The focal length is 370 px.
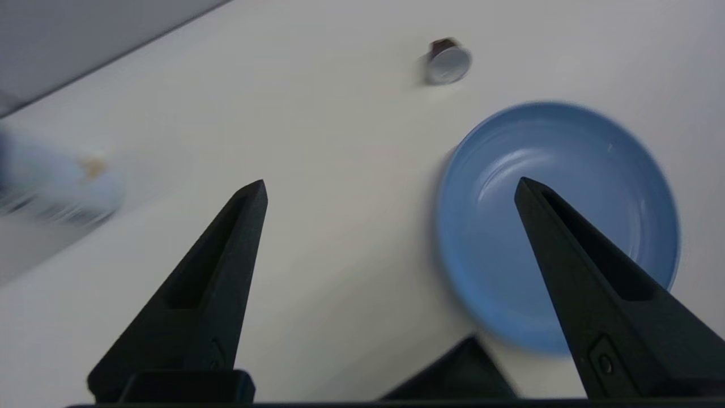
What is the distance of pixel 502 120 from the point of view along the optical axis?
0.30 m

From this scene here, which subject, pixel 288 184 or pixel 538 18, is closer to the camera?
pixel 288 184

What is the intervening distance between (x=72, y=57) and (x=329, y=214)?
0.784 ft

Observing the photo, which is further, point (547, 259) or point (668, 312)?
point (547, 259)

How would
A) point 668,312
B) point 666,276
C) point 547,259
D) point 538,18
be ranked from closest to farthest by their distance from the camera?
point 668,312 → point 547,259 → point 666,276 → point 538,18

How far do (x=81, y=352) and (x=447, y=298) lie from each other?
0.28 metres

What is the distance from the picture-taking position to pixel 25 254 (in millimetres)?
280

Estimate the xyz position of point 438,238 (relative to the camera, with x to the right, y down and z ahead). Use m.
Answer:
(0.053, 0.022, 0.276)

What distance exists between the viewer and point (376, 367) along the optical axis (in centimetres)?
28.4

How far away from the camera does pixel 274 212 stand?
0.30 metres

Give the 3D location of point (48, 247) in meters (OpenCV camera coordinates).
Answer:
(-0.249, 0.030, 0.281)

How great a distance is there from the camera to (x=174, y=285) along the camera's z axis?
79 mm

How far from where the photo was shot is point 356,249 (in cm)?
29.7

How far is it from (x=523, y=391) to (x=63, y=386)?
0.35m

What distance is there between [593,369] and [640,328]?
0.02 m

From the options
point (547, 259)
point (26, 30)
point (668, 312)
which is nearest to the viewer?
point (668, 312)

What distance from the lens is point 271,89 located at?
0.31 m

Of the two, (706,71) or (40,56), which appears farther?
(706,71)

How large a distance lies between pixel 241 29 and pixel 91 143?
15.6 centimetres

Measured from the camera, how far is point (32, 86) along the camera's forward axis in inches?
11.39

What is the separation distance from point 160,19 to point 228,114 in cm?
9.6

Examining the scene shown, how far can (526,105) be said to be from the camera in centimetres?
29.7

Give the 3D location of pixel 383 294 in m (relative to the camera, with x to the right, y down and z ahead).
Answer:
(0.013, 0.069, 0.293)
